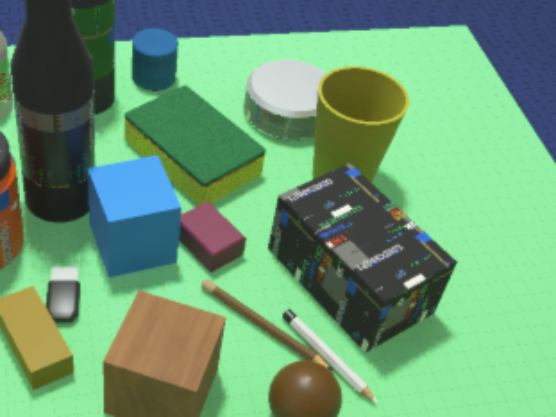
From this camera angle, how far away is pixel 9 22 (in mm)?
2133

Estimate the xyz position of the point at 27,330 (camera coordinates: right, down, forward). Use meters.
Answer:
(-0.177, 0.086, 0.603)

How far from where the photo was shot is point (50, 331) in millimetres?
605

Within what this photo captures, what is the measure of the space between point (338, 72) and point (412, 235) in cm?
16.6

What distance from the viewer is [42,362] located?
586 millimetres

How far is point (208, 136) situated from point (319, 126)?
0.10m

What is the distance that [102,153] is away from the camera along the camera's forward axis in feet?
2.54

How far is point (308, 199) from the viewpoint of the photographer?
0.68m

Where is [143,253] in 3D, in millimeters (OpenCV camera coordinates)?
(-104, 35, 671)

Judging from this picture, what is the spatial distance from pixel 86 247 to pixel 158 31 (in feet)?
0.83

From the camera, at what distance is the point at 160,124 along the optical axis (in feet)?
2.50

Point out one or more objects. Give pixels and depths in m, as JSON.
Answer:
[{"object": "cylinder", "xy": [154, 59], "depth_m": 0.816}, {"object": "box", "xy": [360, 256], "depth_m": 0.641}, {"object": "pencil", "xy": [328, 355], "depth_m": 0.644}, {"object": "block", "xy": [210, 237], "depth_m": 0.689}]

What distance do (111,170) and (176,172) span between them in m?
0.09

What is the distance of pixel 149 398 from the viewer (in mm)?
561

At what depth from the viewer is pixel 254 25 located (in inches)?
88.80
